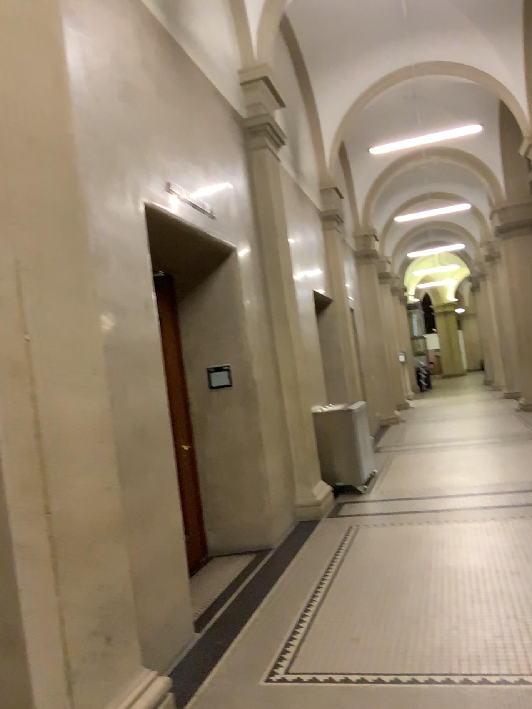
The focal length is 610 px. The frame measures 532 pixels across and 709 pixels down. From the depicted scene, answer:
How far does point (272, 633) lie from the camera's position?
3.57 m

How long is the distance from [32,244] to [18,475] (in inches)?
36.1

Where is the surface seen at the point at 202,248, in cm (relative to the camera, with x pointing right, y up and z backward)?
(-51, 86, -496)

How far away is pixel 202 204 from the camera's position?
4681mm

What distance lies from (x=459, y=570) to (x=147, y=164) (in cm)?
342

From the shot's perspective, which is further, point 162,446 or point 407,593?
point 407,593

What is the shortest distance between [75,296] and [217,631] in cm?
226

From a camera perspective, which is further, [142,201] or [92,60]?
[142,201]

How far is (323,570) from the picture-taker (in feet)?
14.6

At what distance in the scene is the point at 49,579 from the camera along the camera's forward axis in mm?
2340

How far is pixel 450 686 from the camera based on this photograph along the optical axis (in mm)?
2755

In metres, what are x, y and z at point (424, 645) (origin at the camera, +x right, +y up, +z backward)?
(0.82, -1.51, -3.17)

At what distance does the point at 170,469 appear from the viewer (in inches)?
136

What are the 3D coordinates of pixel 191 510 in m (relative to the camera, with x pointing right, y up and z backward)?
(-0.54, -1.13, -4.46)

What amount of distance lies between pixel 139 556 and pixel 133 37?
3250mm

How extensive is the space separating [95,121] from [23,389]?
5.76 feet

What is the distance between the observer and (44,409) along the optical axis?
2.39 meters

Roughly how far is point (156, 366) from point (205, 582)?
1736 mm

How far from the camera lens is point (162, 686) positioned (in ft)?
9.41

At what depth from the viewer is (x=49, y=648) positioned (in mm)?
2309
